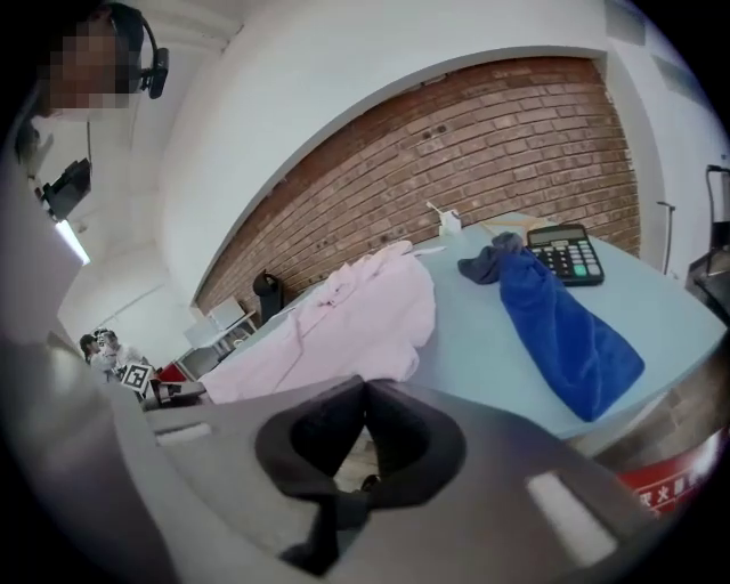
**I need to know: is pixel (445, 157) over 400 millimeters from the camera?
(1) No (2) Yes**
(2) Yes

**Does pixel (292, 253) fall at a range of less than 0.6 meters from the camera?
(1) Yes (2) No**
(2) No

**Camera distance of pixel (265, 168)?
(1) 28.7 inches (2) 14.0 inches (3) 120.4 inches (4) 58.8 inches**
(1) 28.7 inches

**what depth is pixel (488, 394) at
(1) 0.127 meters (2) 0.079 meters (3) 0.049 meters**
(1) 0.127 meters

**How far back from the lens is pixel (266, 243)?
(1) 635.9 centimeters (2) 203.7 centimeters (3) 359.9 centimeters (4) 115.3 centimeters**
(4) 115.3 centimeters

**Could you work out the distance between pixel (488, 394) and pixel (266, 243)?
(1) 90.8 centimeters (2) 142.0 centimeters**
(2) 142.0 centimeters

